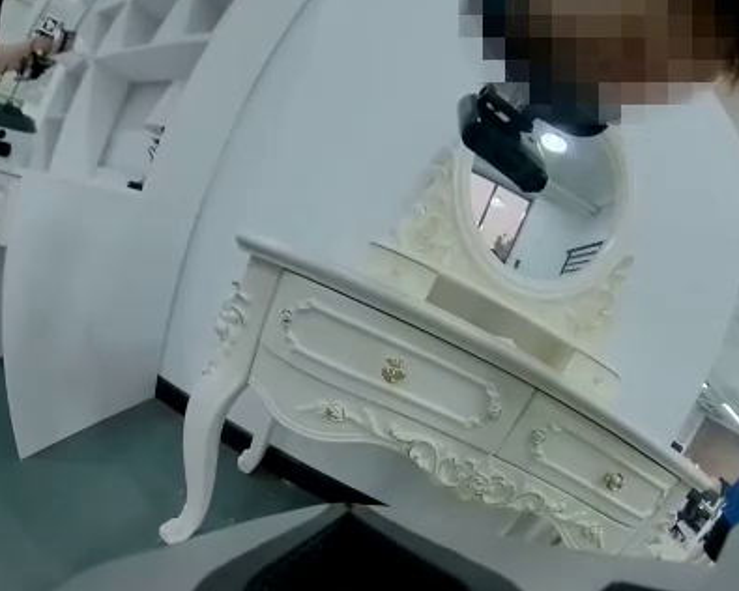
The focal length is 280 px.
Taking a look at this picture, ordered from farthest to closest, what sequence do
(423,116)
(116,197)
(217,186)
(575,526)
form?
1. (217,186)
2. (423,116)
3. (116,197)
4. (575,526)

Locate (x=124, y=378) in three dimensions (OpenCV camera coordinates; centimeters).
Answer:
(-88.3, 25.2, 78.5)

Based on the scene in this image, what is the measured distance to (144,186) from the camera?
678 millimetres

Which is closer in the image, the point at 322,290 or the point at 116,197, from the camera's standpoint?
the point at 322,290

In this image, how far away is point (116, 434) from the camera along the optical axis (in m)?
0.681

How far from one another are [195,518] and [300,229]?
0.841m

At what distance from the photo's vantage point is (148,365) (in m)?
0.900

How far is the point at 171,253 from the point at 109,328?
1.056ft

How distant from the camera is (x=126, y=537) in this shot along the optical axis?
0.396 meters

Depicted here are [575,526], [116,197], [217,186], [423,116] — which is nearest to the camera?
[575,526]

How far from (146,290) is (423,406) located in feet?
3.099

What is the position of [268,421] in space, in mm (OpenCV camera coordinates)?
(-310, 376, 769)

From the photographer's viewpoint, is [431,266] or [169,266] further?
[169,266]

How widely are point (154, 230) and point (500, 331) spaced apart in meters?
1.022

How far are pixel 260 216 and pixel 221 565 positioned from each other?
95.4 cm

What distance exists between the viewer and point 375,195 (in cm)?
82.6

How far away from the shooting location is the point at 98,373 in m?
0.665

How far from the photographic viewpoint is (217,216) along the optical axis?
35.91 inches

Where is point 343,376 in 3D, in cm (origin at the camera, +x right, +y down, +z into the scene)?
(-3.5, 10.9, 37.0)

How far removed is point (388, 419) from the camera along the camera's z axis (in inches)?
14.91

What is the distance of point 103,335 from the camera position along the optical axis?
0.671 metres

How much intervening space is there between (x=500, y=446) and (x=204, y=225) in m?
1.060
